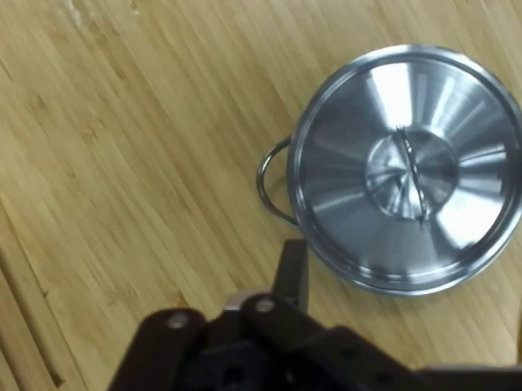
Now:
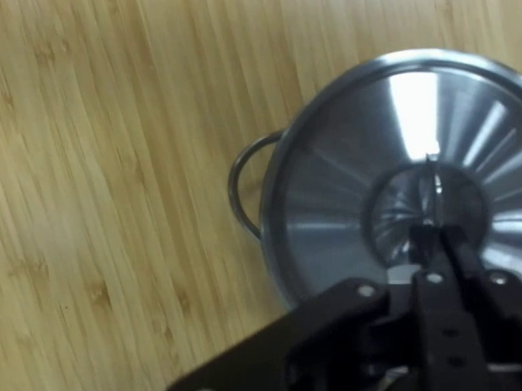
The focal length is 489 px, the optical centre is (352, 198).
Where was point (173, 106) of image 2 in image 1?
[192, 144]
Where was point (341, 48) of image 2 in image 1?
[305, 62]
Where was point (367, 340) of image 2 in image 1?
on the gripper
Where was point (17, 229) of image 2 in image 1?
[105, 269]
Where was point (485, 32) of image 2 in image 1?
[412, 17]
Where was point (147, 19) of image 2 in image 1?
[154, 84]
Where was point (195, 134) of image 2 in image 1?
[215, 160]
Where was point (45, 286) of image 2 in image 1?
[137, 306]
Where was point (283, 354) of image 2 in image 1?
on the gripper
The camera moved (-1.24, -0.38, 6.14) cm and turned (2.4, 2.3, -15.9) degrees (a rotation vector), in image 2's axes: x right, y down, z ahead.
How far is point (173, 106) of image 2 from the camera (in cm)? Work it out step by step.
In image 1: (192, 144)
Lens distortion: small
With the camera's turn undone = (192, 144) rotated by (-2.4, -2.3, 15.9) degrees = (190, 119)
Shift in x = 190 - 173 = 17 px
Pixels from centre = 190 - 352 = -162 px
Depth = (focal length × move right - pixels from centre × move ahead) / shift = (489 × (-1.24) - (-162) × 6.14) / 17 = (-606.36 - (-994.68)) / 17 = 388.32 / 17 = 22.8 cm
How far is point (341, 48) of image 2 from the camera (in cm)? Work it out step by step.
In image 1: (305, 62)
Lens distortion: small
With the camera's turn undone = (305, 62) rotated by (-2.4, -2.3, 15.9) degrees = (322, 73)
Shift in y = 73 - 48 = 25 px
Pixels from centre = 73 - 198 = -125 px
Depth = (focal length × move down - pixels from centre × move ahead) / shift = (489 × (-0.38) - (-125) × 6.14) / 25 = (-185.82 - (-767.5)) / 25 = 581.68 / 25 = 23.3 cm
